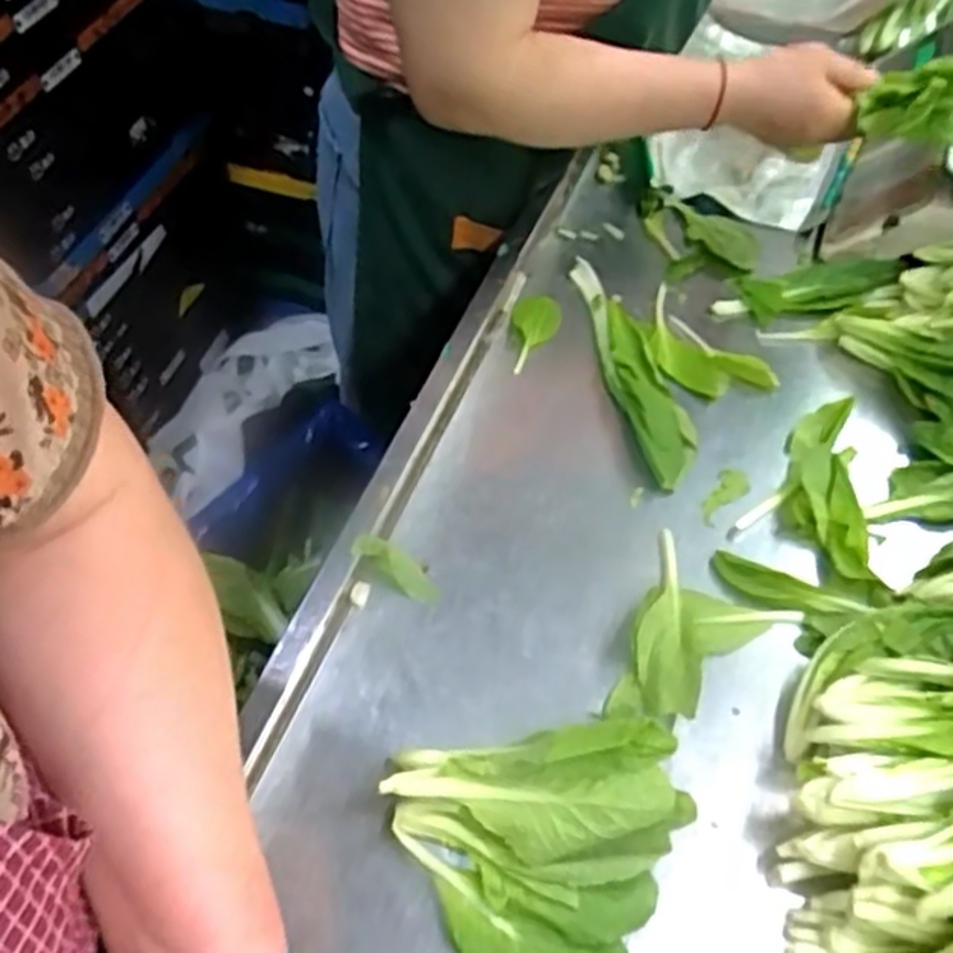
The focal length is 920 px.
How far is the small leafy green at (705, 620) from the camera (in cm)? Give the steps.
Edge pixels: (661, 532), (801, 620)
True span ≈ 10.8 cm
Span in pixels = √((801 − 661)² + (620 − 532)²) = 165 px
Depth = focal length × true span / span in pixels = 920 × 10.8 / 165 = 60.2 cm
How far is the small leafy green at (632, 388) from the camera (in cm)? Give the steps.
Edge pixels: (575, 260), (684, 474)
True span ≈ 19.6 cm
Span in pixels = √((684 − 575)² + (474 − 260)²) = 240 px
Depth = focal length × true span / span in pixels = 920 × 19.6 / 240 = 75.1 cm
